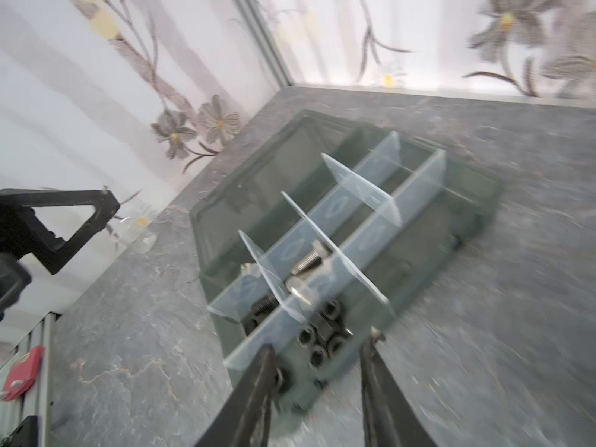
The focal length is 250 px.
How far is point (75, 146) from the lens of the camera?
487 millimetres

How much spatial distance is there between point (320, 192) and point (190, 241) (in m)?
0.279

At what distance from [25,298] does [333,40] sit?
0.782 meters

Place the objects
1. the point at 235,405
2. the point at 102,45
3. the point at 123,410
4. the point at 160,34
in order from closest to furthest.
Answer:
the point at 235,405 → the point at 123,410 → the point at 102,45 → the point at 160,34

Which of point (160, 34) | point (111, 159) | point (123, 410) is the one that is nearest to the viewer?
point (123, 410)

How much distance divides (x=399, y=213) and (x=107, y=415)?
1.460 feet

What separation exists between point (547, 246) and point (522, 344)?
0.088 m

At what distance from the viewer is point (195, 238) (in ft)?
1.544

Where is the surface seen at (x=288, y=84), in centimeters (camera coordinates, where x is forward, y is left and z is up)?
(66.3, 2.2, 34.5)

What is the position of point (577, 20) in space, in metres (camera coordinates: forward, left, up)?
(0.241, -0.294, 0.199)

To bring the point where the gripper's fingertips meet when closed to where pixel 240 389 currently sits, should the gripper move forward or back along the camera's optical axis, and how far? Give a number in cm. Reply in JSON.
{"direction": "back", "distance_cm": 1.8}

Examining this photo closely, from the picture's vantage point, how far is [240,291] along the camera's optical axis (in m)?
0.290

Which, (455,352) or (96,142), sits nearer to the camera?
(455,352)

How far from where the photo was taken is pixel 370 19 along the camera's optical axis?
1.334 ft

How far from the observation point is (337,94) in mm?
524

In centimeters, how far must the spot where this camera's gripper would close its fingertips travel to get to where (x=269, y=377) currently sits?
1.7

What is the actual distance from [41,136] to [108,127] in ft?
0.318

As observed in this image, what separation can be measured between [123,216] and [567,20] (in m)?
0.766

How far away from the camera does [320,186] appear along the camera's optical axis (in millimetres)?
337

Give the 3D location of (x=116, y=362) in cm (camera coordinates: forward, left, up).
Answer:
(39.9, 27.2, -19.4)

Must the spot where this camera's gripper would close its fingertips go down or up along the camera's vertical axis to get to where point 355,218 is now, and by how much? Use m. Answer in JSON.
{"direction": "up", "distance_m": 0.054}

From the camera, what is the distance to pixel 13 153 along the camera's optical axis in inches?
17.72

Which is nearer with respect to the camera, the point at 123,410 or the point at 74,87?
the point at 123,410

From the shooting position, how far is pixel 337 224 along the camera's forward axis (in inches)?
11.87

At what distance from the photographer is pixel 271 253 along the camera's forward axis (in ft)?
0.933

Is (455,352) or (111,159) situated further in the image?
(111,159)

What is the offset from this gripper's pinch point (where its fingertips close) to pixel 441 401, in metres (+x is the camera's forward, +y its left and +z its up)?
(0.100, -0.108, -0.083)
